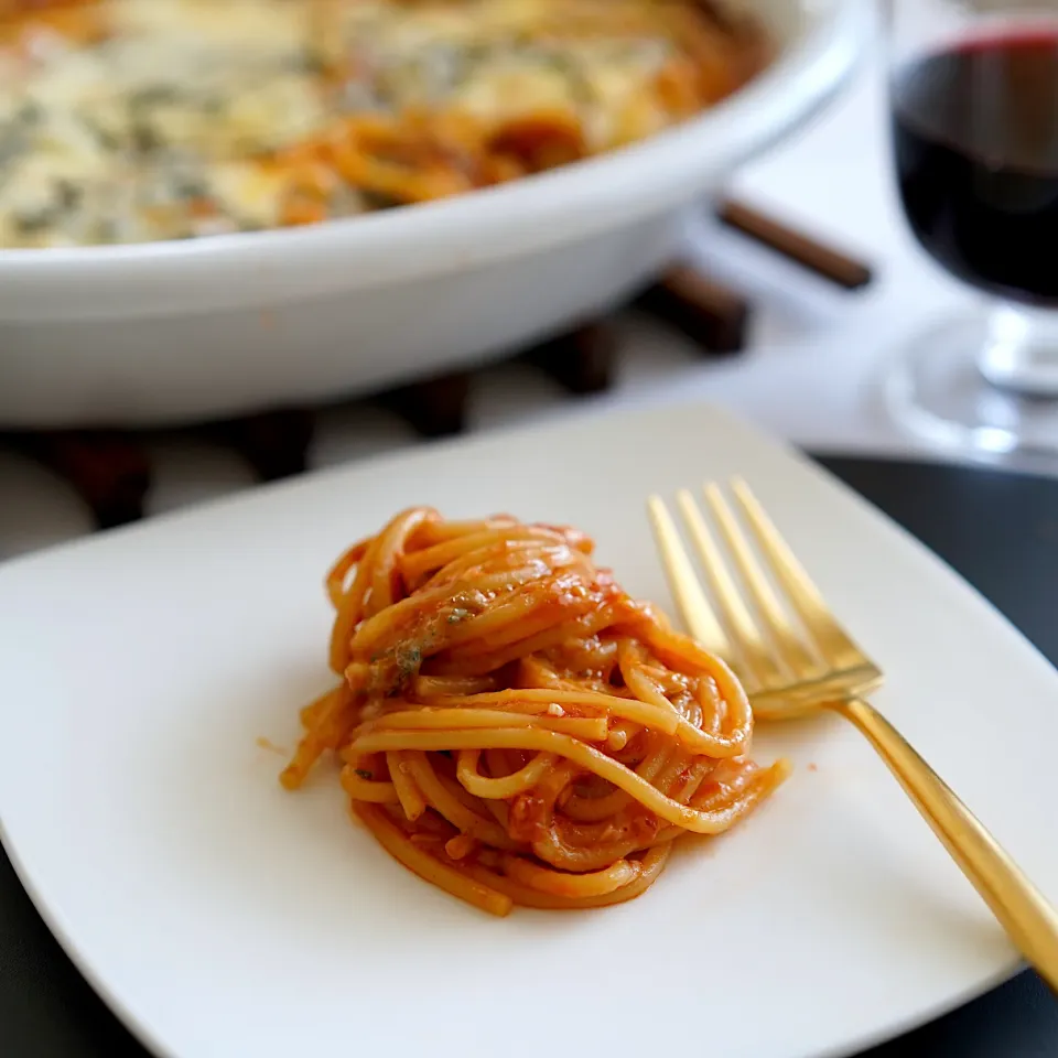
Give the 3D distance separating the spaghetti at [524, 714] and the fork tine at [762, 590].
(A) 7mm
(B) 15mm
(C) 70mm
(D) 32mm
C
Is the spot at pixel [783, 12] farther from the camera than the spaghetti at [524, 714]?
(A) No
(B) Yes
B
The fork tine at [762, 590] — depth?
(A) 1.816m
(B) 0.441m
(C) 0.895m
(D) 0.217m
B
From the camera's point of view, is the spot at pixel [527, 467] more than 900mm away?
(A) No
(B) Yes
A
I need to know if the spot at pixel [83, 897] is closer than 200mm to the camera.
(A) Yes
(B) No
B
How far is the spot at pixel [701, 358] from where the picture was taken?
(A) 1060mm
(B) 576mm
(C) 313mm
B
